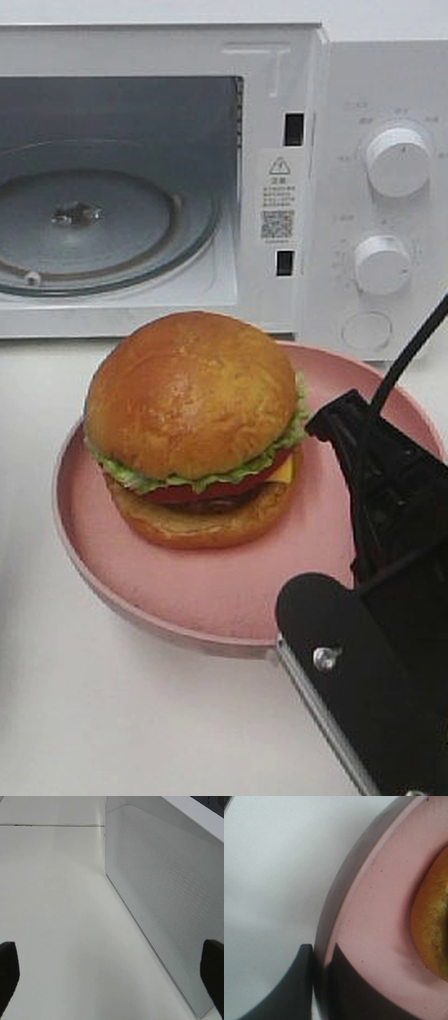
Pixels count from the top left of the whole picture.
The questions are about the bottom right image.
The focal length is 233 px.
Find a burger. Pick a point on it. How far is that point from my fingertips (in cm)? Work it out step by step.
Where the fingertips would meet: pixel (313, 960), depth ≈ 12.0 cm
Burger: pixel (437, 922), depth ≈ 12.7 cm
Ahead = object depth - fingertip depth = 12.7 - 12.0 = 0.7 cm
Right of the fingertips ≈ 6.7 cm
Down from the fingertips ≈ -1.9 cm
Distance = sqrt(ahead^2 + right^2 + down^2) = sqrt(0.7^2 + 6.7^2 + (-1.9)^2) = 7.0 cm
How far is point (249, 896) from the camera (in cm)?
18.4
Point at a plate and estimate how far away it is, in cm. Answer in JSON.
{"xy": [374, 912], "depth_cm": 12.4}
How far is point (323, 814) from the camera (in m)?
0.190
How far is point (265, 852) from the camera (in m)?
0.179
